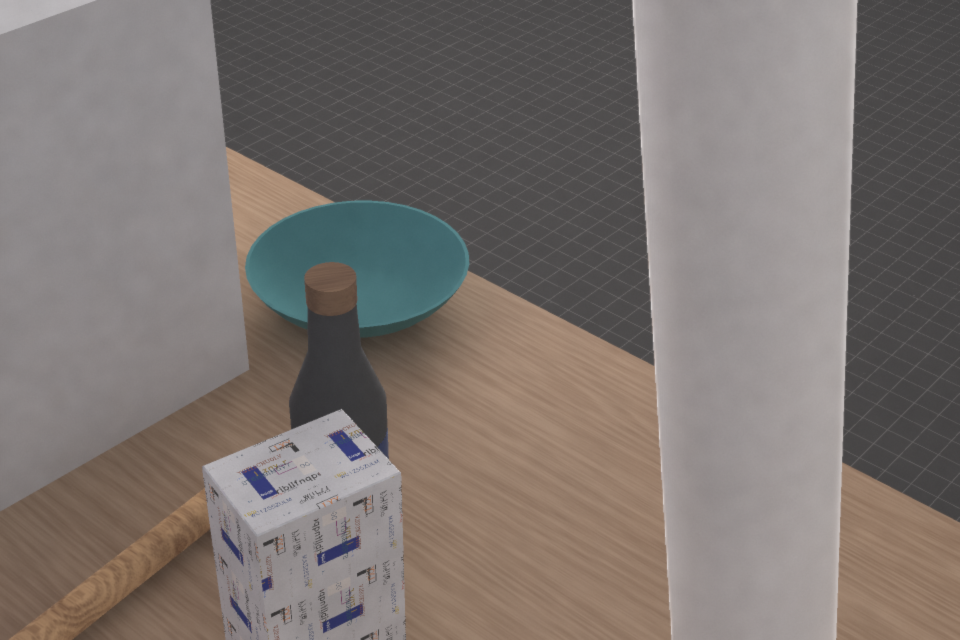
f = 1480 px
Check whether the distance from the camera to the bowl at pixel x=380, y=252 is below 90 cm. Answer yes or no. no
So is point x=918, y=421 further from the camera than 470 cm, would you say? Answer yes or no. no
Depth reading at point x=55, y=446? From the viewpoint of this photo, point x=55, y=446 is 103.9 cm away.
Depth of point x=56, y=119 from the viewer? Point x=56, y=119 lies at roughly 92.1 cm from the camera.
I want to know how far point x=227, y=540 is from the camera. The distance between the lens and point x=227, y=540 is 81.6 cm.
